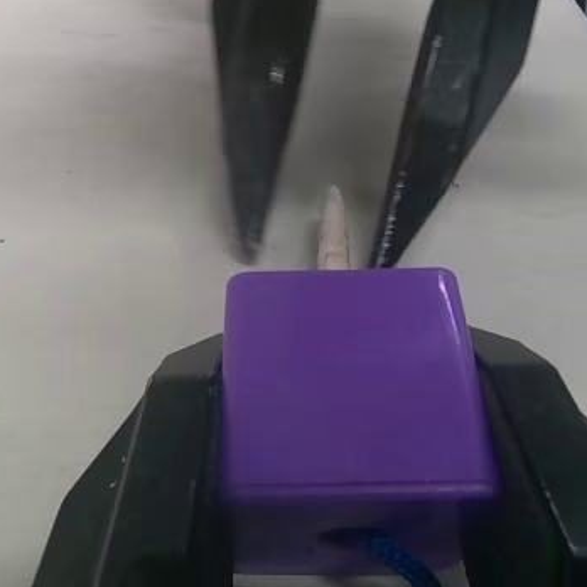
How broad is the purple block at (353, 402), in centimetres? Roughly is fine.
3 centimetres
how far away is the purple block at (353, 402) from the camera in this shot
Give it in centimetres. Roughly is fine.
7 centimetres
